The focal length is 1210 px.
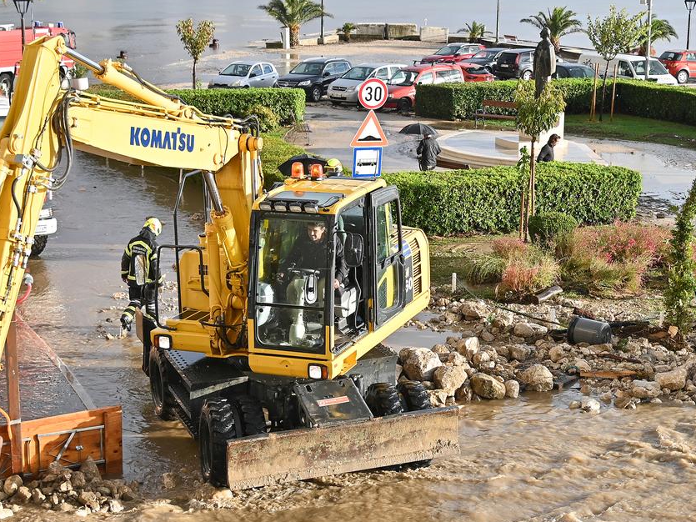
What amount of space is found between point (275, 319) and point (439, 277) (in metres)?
7.61

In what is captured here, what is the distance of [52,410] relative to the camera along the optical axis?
1321 cm

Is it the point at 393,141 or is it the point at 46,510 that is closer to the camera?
the point at 46,510

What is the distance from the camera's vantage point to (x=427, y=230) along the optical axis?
20.5 metres

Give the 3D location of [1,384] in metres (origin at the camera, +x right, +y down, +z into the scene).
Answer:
(-4.01, 1.43, 14.28)

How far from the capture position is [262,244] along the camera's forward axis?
11.0 meters

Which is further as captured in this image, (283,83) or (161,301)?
(283,83)

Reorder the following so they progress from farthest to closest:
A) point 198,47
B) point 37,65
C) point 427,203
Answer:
point 198,47 > point 427,203 > point 37,65

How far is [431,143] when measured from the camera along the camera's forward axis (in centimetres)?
2464

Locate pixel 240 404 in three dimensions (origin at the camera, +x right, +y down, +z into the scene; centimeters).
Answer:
(-100, 134, 1133)

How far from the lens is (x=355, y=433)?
424 inches

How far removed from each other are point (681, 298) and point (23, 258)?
29.1 ft

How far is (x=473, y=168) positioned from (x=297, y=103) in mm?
10636

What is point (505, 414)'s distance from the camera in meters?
13.3

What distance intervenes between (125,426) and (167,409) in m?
0.47

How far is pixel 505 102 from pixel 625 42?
17.7 feet

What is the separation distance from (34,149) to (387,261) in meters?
3.90

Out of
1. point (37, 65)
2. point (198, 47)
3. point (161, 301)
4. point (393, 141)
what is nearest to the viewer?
point (37, 65)

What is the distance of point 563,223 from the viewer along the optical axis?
19518mm

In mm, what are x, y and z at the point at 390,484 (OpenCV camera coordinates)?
(398, 2076, 11244)

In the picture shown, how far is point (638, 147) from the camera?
103 ft

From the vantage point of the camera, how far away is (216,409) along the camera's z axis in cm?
1098

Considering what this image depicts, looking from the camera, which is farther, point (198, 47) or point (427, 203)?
point (198, 47)
